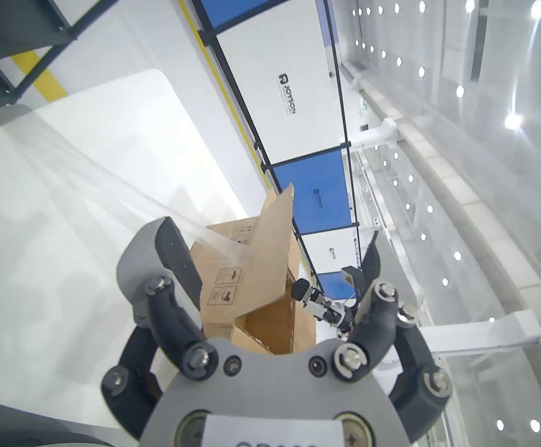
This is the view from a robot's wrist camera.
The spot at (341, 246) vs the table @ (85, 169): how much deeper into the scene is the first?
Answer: It's 364.7cm farther away.
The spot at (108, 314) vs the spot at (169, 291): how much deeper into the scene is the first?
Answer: It's 20.3cm farther away.
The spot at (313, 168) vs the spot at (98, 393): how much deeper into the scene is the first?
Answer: It's 256.4cm farther away.
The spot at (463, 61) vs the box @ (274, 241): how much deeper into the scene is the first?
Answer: It's 333.9cm farther away.
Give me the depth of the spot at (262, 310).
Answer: The spot at (262, 310) sits about 61.5cm away.
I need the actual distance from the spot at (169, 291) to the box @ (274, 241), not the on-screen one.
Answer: Somewhere around 25.4cm.
